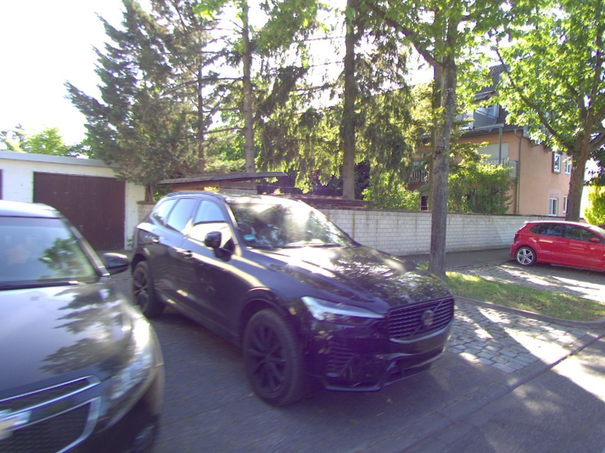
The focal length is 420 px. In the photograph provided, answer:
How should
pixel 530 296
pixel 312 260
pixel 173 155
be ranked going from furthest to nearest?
pixel 173 155
pixel 530 296
pixel 312 260

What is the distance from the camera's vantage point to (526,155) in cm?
2543

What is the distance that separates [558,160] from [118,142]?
29232mm

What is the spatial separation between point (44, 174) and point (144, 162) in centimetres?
293

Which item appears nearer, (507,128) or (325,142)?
(325,142)

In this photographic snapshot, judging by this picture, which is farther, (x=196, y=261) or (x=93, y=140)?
(x=93, y=140)

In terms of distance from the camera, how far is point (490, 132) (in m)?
26.7

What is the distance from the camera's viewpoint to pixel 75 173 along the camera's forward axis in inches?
471

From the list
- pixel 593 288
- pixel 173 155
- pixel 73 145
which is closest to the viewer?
pixel 593 288

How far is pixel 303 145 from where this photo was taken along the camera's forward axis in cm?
1537

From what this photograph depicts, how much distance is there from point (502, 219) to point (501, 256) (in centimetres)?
441

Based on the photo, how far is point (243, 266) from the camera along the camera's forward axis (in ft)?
12.0

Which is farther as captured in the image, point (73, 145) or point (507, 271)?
point (73, 145)

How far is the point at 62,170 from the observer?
11.6 metres

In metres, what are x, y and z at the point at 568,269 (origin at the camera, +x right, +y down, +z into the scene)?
(7.73, 1.21, 12.06)

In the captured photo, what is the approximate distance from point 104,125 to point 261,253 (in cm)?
967

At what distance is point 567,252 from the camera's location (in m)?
12.1

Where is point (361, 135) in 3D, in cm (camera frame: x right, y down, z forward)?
(169, -253, 1186)

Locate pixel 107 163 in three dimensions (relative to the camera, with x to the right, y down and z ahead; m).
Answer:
(-5.28, -1.65, 11.23)

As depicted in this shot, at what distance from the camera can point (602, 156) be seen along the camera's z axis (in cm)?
2088

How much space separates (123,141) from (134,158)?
781 mm

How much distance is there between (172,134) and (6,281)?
29.8 ft

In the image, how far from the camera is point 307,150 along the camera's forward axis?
46.3 ft
